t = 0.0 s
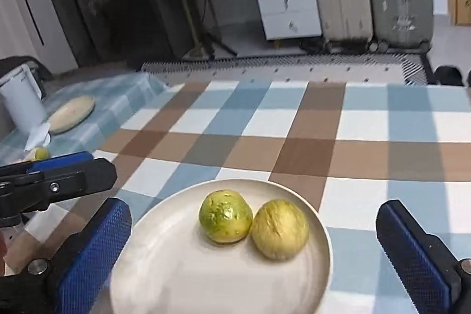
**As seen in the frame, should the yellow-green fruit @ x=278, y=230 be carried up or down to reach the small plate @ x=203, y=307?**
Down.

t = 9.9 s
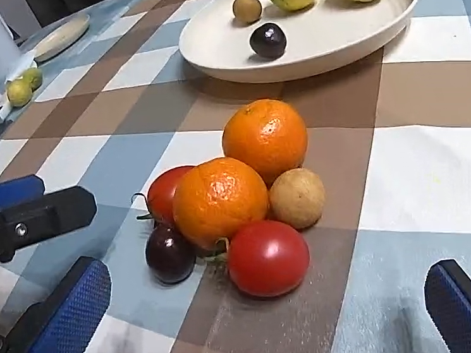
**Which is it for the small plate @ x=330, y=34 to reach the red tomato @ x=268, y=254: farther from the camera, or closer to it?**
Closer.

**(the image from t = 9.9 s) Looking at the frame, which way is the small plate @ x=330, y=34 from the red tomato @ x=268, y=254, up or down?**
Up.

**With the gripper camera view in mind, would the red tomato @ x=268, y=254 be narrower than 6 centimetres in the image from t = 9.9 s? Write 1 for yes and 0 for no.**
1

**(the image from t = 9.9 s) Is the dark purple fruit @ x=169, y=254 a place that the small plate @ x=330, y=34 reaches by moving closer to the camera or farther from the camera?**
Closer.

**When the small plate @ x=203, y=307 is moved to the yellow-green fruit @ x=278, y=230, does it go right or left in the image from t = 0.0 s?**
Right.

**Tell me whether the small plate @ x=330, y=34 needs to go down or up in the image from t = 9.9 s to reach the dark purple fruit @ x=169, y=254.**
Down.

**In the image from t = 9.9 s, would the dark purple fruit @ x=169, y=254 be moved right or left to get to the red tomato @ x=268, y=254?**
Right.

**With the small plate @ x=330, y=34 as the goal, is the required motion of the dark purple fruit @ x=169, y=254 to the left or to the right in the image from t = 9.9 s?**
Right.

